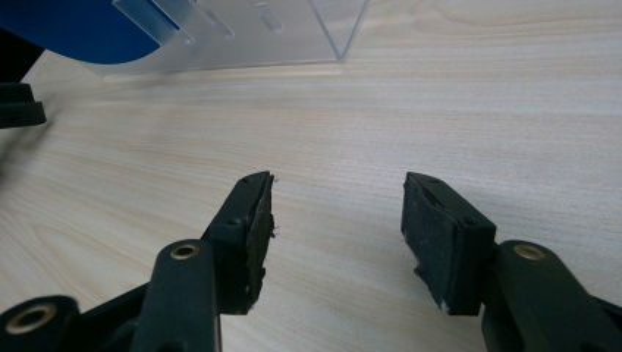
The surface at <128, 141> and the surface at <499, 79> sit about 257 mm from each other.
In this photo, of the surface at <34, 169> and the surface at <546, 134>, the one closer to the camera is the surface at <546, 134>.
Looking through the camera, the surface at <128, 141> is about 255 mm away.
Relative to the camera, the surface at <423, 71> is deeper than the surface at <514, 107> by 28 mm.
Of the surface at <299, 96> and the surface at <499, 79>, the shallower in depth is the surface at <499, 79>.
